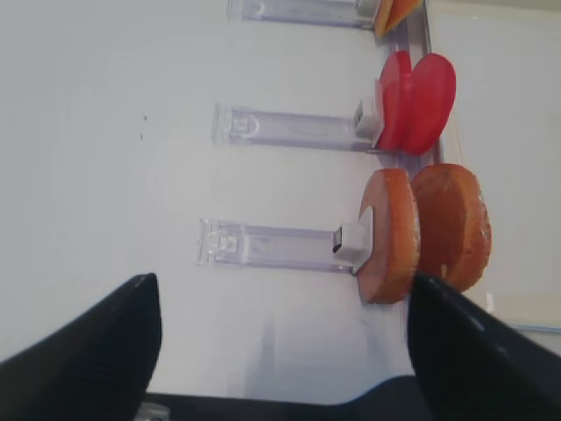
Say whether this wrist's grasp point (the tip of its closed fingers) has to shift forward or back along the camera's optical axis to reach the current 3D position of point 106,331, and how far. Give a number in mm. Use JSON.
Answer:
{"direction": "back", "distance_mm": 34}

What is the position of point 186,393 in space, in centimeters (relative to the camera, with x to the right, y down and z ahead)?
(-6.7, 14.1, 30.2)

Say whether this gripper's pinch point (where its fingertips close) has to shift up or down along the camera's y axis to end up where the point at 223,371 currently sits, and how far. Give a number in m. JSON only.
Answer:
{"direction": "down", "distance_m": 0.101}

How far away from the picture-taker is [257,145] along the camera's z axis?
386mm

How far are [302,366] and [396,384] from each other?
0.069 metres

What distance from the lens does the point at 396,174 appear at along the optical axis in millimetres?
281

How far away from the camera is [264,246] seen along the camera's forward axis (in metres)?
0.348

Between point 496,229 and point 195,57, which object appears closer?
point 496,229

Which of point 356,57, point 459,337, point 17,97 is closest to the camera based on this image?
point 459,337

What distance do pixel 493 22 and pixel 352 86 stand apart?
182 mm

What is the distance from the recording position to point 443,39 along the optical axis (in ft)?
1.488

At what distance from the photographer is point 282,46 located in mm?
436

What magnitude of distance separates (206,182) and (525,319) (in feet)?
0.916

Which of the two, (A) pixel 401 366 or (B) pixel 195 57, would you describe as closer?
(A) pixel 401 366

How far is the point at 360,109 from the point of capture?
36.8 cm

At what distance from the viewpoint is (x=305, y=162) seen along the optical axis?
382mm

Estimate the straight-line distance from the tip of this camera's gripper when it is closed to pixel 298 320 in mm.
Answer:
218

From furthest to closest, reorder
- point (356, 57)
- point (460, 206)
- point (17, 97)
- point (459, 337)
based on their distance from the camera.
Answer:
1. point (356, 57)
2. point (17, 97)
3. point (460, 206)
4. point (459, 337)

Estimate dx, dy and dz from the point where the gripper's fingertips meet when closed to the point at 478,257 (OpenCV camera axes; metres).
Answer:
(0.118, 0.012, 0.141)

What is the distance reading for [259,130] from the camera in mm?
392

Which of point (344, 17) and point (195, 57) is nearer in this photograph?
point (195, 57)

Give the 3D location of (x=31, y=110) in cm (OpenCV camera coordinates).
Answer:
(-22.2, -7.2, 38.4)

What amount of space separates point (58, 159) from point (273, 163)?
18.2 centimetres

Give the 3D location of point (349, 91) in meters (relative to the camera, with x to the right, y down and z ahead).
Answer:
(0.066, -0.096, 0.418)

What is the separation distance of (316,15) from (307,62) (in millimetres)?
65

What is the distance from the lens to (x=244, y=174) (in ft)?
1.222

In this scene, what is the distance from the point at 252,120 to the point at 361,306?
0.618 ft
